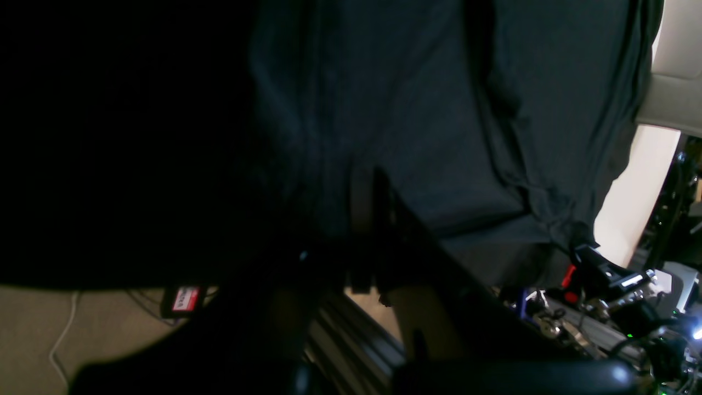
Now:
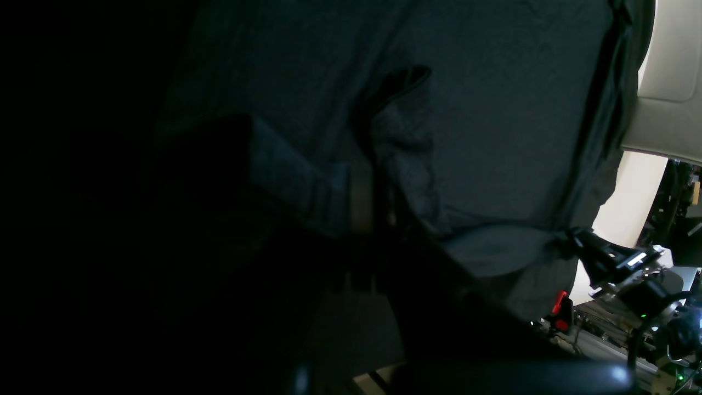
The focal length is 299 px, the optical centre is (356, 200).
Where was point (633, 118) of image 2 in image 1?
[646, 93]
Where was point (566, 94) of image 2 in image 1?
[591, 41]
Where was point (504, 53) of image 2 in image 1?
out of view
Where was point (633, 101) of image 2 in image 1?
[647, 78]
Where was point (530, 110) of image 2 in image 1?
[559, 45]
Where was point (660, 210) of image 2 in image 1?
[664, 208]
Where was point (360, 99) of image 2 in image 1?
out of view
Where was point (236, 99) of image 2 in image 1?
out of view
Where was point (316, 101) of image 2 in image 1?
out of view
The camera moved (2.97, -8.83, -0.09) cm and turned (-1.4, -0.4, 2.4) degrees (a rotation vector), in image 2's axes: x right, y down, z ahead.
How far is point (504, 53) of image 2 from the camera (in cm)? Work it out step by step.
Same point in image 1: out of view, so can't triangulate
Depth by eye ~ 25.3 cm
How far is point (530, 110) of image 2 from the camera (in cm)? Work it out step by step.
Same point in image 1: (559, 45)
Lens distortion: small
Without the rotation = (559, 45) rotated by (1.4, 0.4, -2.4) degrees = (558, 26)
Parallax in y = 26 - 110 = -84 px
Pixels from centre = 26 - 200 = -174 px
Depth = (focal length * move down - pixels from centre * move ahead) / parallax = (299 * (-8.83) - (-174) * (-0.09)) / (-84) = (-2640.17 - 15.66) / (-84) = -2655.83 / (-84) = 31.6 cm
